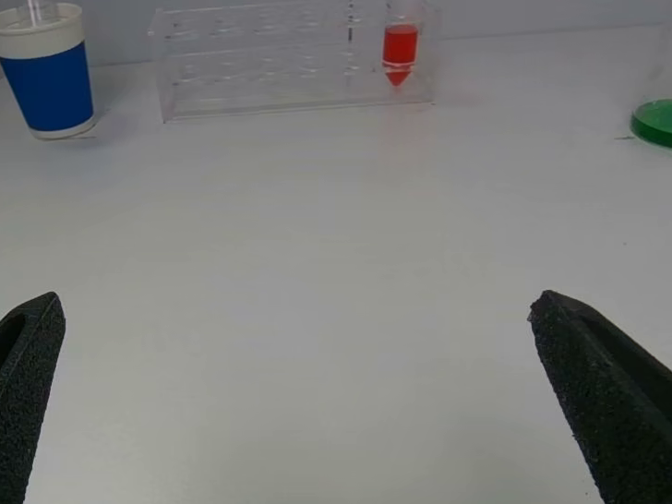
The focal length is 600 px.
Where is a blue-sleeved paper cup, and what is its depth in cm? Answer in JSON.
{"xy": [45, 68], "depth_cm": 47.6}
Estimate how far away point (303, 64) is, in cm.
57.5
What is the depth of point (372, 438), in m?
0.258
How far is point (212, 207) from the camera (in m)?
0.413
